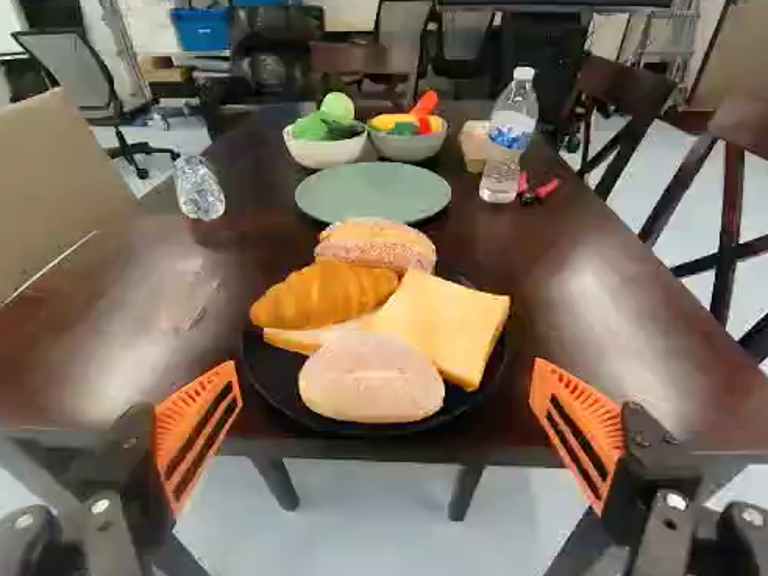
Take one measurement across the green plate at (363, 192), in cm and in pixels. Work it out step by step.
Physical span: about 25.1 cm
Edges: (295, 191), (450, 194)
Span in the image = sqrt((450 - 295)^2 + (194 - 191)^2) = 155 px
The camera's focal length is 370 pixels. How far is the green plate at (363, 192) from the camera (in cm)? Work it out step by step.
Distance from the camera = focal length * physical span / span in the image = 370 * 25.1 / 155 = 59.9 cm
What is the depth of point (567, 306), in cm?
40.2
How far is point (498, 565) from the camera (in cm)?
77.8
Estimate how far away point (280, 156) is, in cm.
77.9
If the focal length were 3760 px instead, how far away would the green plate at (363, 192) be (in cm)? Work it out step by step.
Distance from the camera = focal length * physical span / span in the image = 3760 * 25.1 / 155 = 608.9 cm
